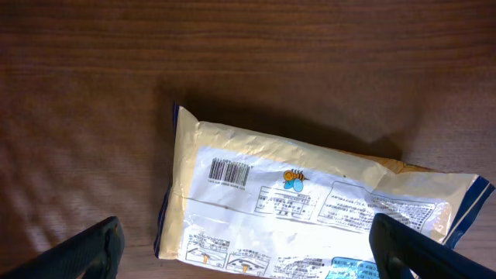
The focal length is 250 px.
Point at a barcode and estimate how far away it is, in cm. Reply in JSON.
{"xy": [228, 170], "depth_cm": 16.4}
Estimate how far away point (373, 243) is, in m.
0.094
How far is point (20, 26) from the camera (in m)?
0.165
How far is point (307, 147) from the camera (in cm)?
16.7
